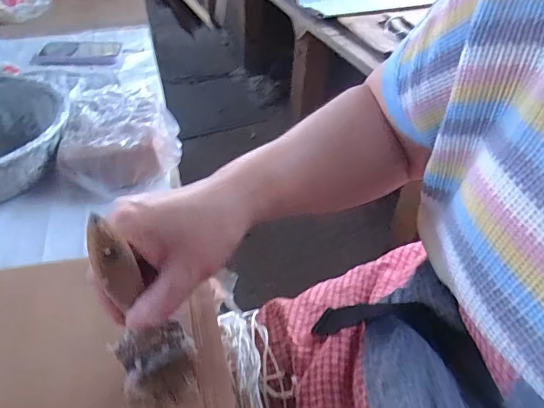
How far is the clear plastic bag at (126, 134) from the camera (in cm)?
52.3
